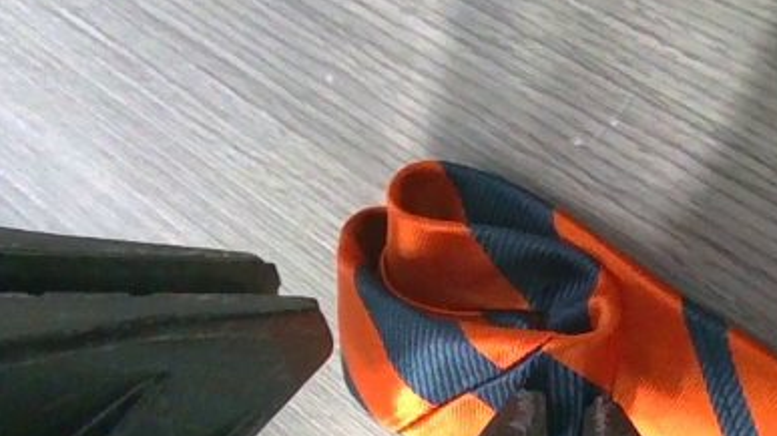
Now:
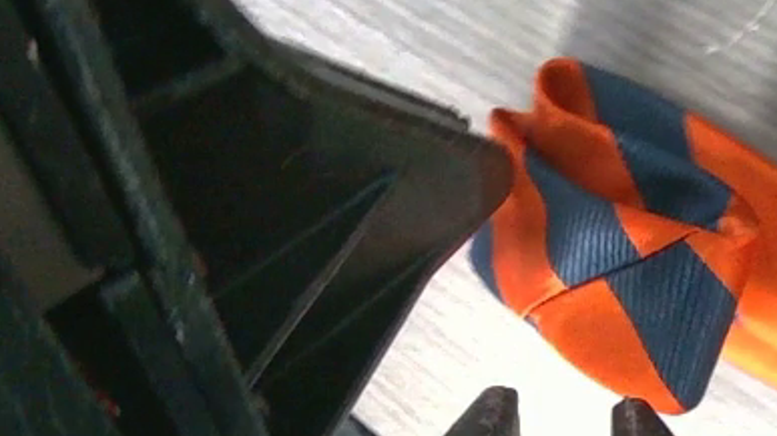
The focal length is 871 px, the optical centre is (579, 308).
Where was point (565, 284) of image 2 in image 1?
[429, 403]
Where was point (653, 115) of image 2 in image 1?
[521, 208]
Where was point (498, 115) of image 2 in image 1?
[366, 212]
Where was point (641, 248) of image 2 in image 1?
[499, 362]
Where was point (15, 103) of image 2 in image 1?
moved
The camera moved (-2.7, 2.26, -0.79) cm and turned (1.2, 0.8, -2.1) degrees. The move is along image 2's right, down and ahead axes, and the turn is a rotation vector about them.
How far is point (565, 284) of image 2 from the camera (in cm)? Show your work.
Match in image 1: (429, 403)
Lens distortion: small
Without the rotation = (429, 403) rotated by (-1.2, -0.8, 2.1) degrees = (412, 416)
Shift in x = 412 − 565 = -153 px
Pixels from centre = 412 − 579 = -167 px
Depth = (focal length × move right − pixels from centre × move ahead) ÷ shift = (871 × (-2.7) − (-167) × (-0.79)) ÷ (-153) = (-2351.7 − 131.93) ÷ (-153) = -2483.63 ÷ (-153) = 16.2 cm
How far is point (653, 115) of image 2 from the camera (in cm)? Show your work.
Match in image 1: (521, 208)
Lens distortion: small
Without the rotation = (521, 208) rotated by (-1.2, -0.8, 2.1) degrees = (512, 224)
Shift in x = 512 − 653 = -141 px
Pixels from centre = 512 − 579 = -67 px
Depth = (focal length × move right − pixels from centre × move ahead) ÷ shift = (871 × (-2.7) − (-67) × (-0.79)) ÷ (-141) = (-2351.7 − 52.93) ÷ (-141) = -2404.63 ÷ (-141) = 17.1 cm
